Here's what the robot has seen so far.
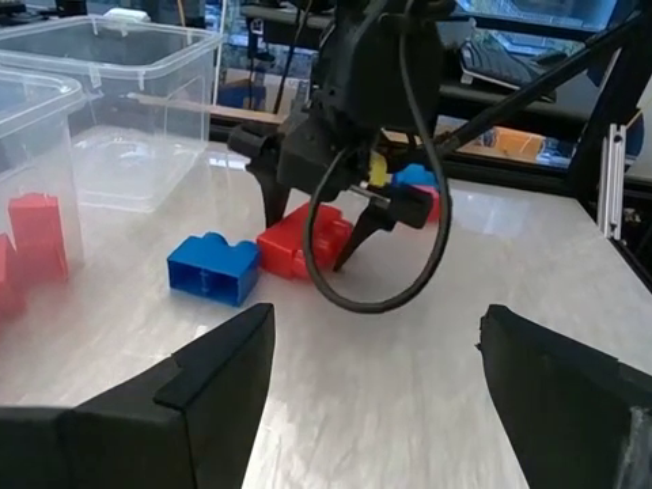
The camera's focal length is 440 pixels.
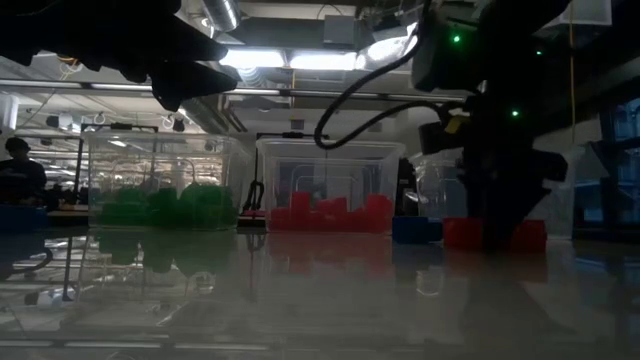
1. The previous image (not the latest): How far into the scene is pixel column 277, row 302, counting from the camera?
14.3 inches
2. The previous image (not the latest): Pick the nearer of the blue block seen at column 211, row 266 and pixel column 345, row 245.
the blue block seen at column 211, row 266
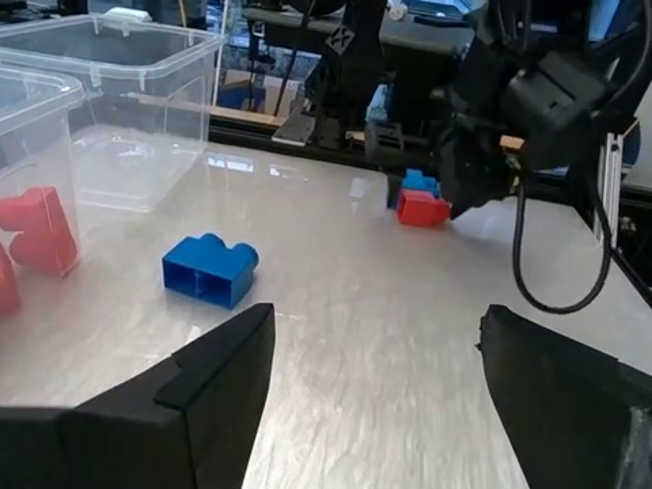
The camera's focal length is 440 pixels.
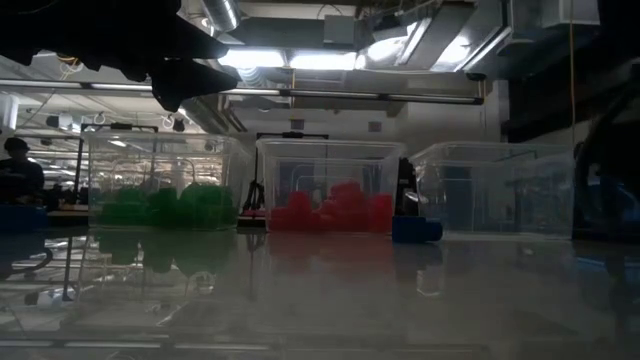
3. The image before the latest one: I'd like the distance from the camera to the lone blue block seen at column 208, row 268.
13.5 inches
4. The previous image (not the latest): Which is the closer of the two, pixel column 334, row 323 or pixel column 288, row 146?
pixel column 334, row 323
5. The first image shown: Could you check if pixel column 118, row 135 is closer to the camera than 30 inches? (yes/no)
yes
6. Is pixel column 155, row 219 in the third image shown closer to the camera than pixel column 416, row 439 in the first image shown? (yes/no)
no
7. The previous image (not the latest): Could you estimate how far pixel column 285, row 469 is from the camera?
9.6 inches
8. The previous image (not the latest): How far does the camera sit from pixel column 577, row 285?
17.6 inches
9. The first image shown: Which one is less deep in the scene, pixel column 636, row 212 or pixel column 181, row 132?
pixel column 181, row 132
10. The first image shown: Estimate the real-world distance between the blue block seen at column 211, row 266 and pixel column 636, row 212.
23.5 inches
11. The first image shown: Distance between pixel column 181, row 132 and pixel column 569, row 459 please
19.6 inches
